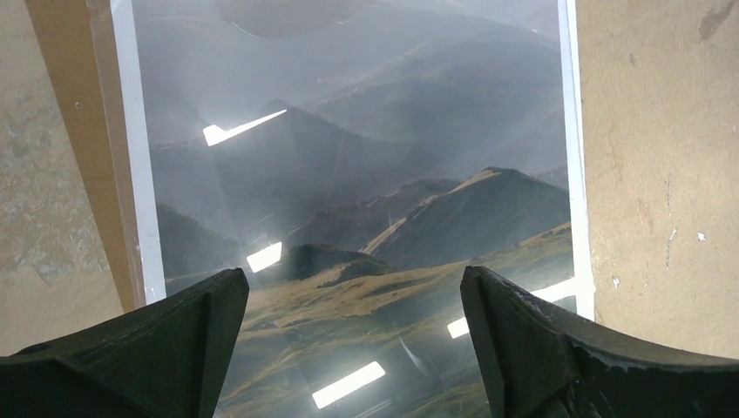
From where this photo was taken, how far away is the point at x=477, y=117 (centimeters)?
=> 24.9
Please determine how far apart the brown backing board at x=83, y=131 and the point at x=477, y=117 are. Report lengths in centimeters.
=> 25.3
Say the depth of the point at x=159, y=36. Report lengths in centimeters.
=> 23.3
